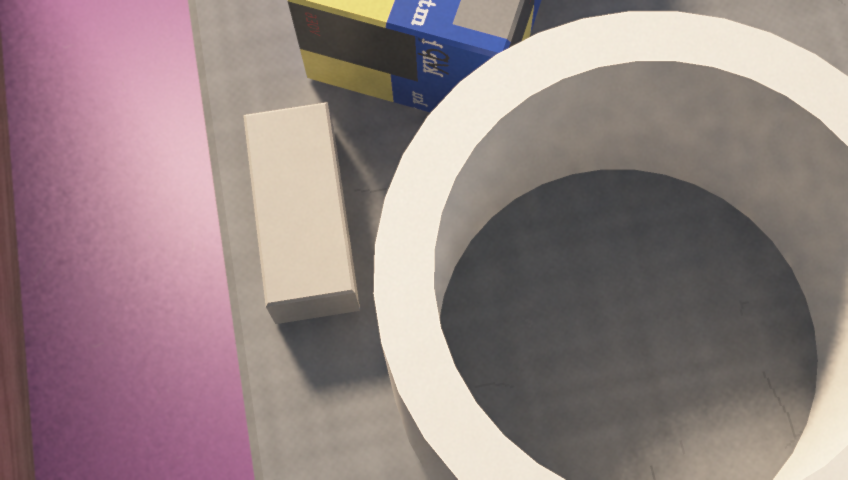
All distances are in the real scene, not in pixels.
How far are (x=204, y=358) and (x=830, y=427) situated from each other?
37.58 inches

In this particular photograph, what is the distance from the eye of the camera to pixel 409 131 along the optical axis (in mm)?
247

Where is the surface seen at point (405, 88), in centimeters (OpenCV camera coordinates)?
(-0.4, -3.2, 24.0)

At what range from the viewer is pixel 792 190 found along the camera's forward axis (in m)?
0.216

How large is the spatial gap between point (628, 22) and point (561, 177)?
0.162ft

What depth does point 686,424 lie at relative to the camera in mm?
225

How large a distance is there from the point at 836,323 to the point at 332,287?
96mm

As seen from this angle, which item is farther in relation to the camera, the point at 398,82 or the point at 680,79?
the point at 398,82

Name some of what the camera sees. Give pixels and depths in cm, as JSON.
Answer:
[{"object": "block", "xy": [300, 214], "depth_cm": 22.6}]

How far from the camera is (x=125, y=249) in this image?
1149 mm

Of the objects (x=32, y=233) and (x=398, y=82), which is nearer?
(x=398, y=82)

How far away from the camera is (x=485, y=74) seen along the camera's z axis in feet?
0.647

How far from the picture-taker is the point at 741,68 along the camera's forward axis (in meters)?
0.197

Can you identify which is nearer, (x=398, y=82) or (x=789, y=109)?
(x=789, y=109)

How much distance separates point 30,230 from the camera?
1158 mm

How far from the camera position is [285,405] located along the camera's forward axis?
0.228 metres

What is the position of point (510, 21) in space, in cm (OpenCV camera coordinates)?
(1.6, -4.1, 21.7)

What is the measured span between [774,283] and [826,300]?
14mm
